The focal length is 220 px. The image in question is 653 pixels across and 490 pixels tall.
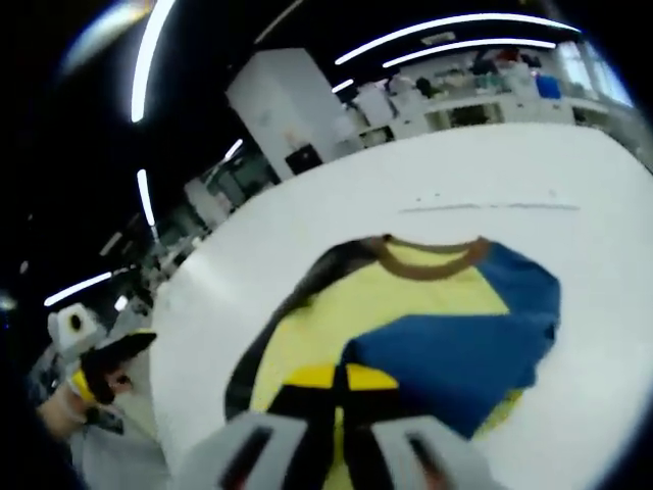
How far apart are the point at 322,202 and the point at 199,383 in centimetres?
50.8

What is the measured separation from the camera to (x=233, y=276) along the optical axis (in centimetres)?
49.4

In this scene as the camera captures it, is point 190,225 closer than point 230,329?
No

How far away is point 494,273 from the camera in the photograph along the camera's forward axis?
162 mm

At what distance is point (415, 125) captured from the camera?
66.32 inches

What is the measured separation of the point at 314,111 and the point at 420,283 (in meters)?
2.92

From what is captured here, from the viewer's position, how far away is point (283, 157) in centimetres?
269.1

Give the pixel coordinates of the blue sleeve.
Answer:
[459,353]

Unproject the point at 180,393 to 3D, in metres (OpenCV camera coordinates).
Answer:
(-0.270, 0.225, 0.244)

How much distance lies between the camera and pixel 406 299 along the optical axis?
19.8cm

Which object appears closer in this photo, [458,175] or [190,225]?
[458,175]

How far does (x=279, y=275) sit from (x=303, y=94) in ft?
9.38

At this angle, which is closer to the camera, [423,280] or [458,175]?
[423,280]

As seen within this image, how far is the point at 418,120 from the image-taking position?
1.64 metres

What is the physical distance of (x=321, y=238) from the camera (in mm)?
398

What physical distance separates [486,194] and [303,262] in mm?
323

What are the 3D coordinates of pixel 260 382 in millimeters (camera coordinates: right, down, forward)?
(-67, 106, 161)

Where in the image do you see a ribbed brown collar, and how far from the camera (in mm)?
(434,257), 219 mm

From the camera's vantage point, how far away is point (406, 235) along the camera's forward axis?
0.28 metres
